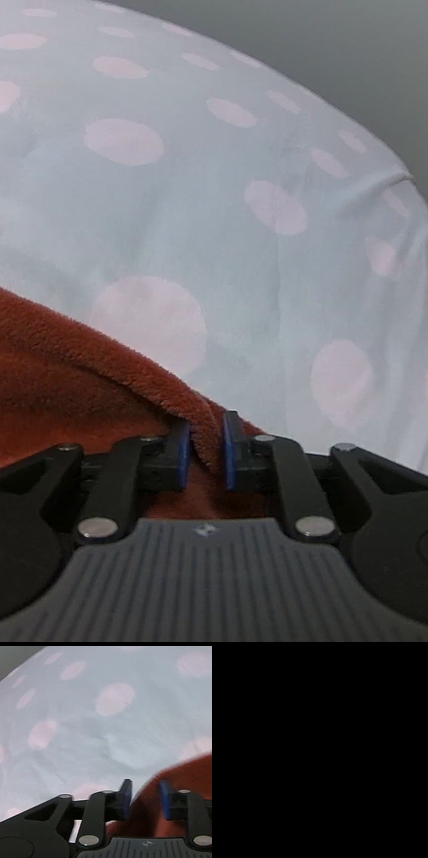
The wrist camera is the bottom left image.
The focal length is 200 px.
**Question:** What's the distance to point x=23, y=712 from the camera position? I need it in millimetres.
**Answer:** 406 millimetres

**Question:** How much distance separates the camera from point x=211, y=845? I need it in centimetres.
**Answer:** 5.4 centimetres

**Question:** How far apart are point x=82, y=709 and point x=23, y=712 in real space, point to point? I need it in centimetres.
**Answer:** 18.5 centimetres

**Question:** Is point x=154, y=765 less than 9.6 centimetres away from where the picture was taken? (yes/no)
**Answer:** no

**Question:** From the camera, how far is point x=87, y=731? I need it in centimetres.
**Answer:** 26.9 centimetres

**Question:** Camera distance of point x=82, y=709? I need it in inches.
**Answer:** 11.8 inches

